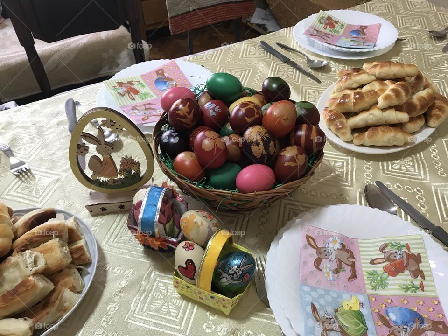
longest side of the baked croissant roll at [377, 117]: 121 mm
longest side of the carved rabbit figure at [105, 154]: 96 mm
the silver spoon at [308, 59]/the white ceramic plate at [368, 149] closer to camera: the white ceramic plate
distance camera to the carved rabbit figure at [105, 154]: 740 mm
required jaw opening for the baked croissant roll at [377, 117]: 39 mm
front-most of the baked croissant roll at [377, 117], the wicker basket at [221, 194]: the wicker basket
